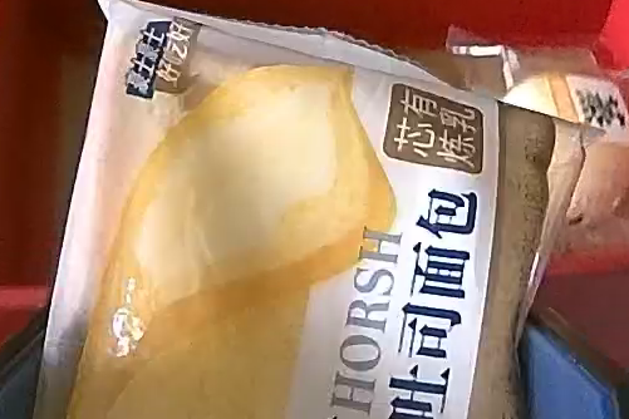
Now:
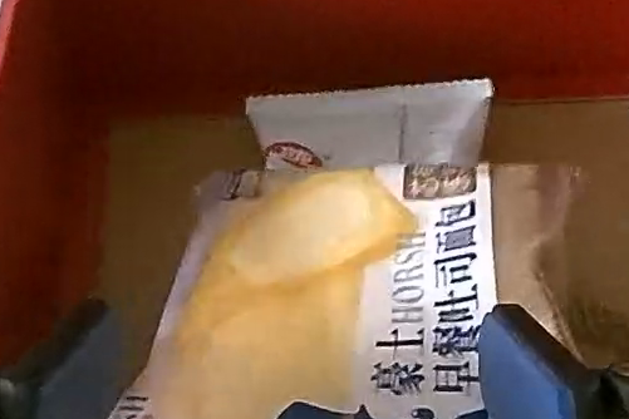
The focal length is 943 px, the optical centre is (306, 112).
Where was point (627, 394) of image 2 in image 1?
on the gripper
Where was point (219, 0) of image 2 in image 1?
out of view
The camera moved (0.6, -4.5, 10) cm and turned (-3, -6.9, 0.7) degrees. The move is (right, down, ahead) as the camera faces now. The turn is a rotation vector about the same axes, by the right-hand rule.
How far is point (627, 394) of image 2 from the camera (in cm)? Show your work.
In image 1: it moves with the camera, so can't triangulate
Depth ≈ 9.7 cm
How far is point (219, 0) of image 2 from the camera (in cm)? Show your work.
In image 1: out of view, so can't triangulate
Depth ≈ 27.3 cm
